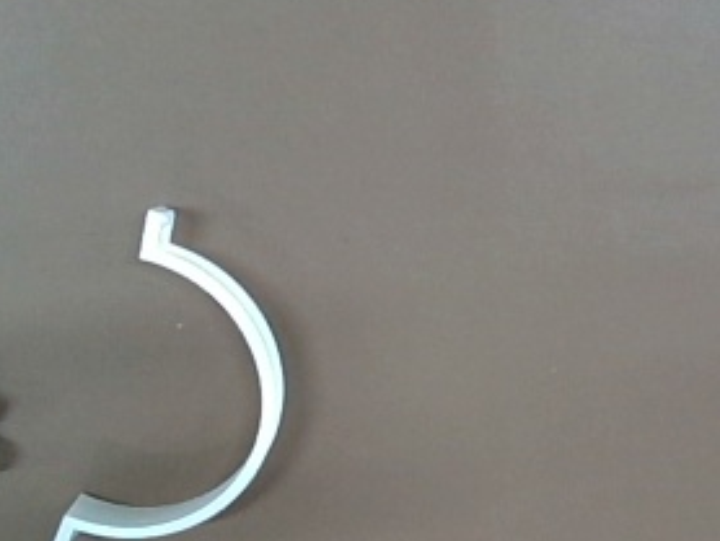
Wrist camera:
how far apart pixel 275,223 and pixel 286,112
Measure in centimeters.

Pixel 275,223 and pixel 286,112 are 5.7 centimeters apart.

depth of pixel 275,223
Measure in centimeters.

Pixel 275,223 lies at roughly 53.2 centimeters from the camera.

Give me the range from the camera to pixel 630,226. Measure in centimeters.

The camera is separated from pixel 630,226 by 51.4 centimeters.

